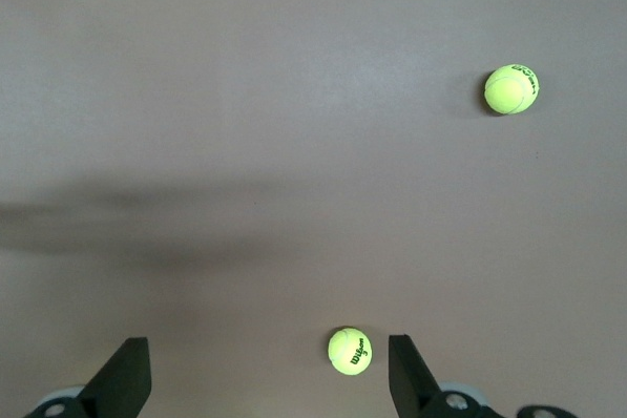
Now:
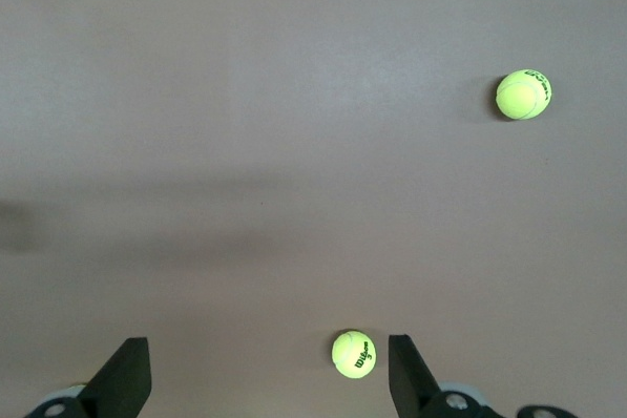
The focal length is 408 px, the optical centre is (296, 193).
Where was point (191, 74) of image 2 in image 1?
[183, 76]
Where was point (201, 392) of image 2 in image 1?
[200, 391]
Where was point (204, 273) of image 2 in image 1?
[200, 273]
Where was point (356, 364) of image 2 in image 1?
[352, 361]
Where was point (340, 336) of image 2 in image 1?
[336, 333]
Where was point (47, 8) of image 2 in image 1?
[40, 15]
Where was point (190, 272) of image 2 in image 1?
[186, 272]
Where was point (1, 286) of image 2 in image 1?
[1, 290]
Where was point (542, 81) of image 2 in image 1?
[529, 75]
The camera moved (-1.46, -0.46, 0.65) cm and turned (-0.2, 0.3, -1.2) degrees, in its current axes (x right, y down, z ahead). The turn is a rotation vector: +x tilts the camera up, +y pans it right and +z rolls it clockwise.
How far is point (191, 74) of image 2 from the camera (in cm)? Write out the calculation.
In image 1: (183, 76)
Lens distortion: small
Without the rotation = (183, 76) rotated by (0.2, -0.3, 1.2) degrees = (183, 72)
Parallax in x = 183 - 191 = -8 px, too small to triangulate
Depth by eye ~ 59.6 cm
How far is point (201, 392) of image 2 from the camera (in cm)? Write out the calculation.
In image 1: (200, 391)
Lens distortion: small
Without the rotation = (200, 391) rotated by (0.2, -0.3, 1.2) degrees = (194, 387)
Parallax in x = 194 - 201 = -7 px, too small to triangulate
Depth by eye ~ 69.1 cm
